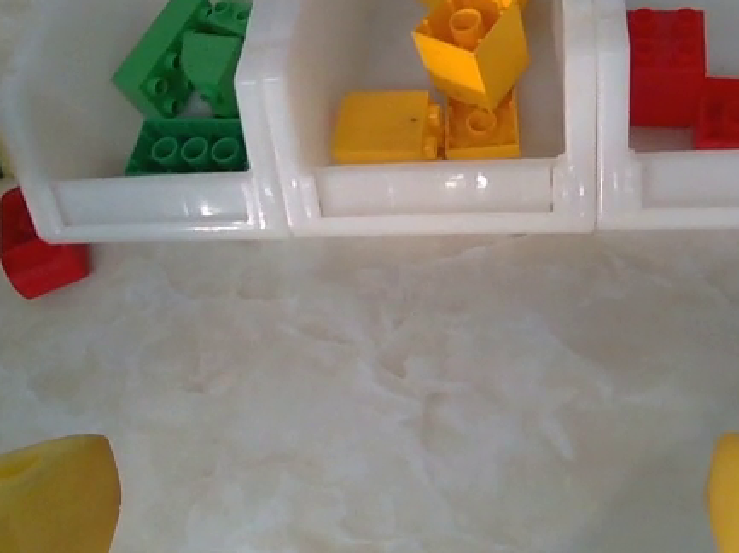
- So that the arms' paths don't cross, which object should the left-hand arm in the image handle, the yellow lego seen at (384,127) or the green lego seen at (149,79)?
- The green lego.
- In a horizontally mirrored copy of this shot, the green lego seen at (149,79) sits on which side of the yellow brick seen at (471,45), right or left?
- Right.
